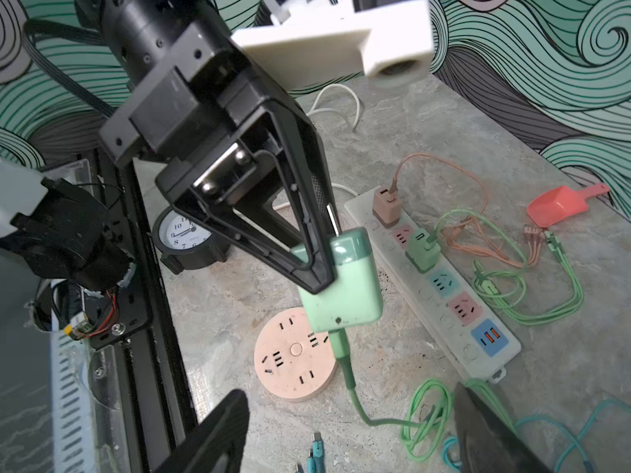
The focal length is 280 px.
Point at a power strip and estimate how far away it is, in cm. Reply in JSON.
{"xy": [479, 345], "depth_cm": 34.1}
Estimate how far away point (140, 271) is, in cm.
41.4
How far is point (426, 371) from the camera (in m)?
0.353
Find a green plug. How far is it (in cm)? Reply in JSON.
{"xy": [424, 249], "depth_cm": 35.6}
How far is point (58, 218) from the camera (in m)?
0.297
